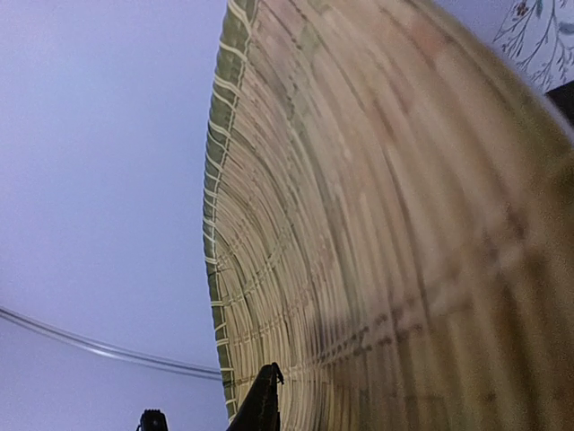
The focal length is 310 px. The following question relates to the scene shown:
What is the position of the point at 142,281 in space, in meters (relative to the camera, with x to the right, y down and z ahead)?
(-0.264, 0.120, 0.499)

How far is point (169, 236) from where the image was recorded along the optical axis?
0.42 metres

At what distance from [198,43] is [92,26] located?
0.11 metres

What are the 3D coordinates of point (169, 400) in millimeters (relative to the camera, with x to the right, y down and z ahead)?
(-347, 537, 729)

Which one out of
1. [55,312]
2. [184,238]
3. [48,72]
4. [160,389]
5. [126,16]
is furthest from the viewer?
[160,389]

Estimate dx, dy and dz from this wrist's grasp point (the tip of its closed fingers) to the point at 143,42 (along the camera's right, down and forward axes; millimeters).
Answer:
(-137, -212, 138)

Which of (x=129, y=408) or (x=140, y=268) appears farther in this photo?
(x=129, y=408)

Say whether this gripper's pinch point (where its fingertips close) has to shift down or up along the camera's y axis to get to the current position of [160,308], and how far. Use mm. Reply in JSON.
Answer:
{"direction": "down", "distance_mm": 140}

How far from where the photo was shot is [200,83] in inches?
10.55

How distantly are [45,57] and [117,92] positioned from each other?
0.327 feet

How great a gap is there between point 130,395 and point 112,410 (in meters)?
0.07

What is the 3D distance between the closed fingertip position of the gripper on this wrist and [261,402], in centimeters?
2.9

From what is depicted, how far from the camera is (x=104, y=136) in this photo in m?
0.30

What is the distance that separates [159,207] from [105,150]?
105 millimetres

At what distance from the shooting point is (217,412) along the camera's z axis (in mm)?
754

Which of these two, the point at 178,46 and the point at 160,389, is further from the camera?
the point at 160,389

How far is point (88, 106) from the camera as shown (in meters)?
0.27

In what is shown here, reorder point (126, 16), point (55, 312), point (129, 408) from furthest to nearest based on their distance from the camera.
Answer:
point (129, 408) > point (55, 312) > point (126, 16)

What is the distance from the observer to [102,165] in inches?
12.77

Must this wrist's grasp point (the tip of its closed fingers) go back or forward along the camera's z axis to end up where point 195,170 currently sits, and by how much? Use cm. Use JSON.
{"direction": "forward", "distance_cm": 24.6}

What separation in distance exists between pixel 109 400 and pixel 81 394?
0.09 metres

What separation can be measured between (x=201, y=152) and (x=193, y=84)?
0.08 meters

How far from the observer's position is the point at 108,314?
59.6cm

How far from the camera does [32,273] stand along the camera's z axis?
486 millimetres

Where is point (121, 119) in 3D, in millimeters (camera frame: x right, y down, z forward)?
(-180, -102, 285)

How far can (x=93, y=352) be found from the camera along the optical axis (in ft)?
2.40

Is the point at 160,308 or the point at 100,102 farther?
the point at 160,308
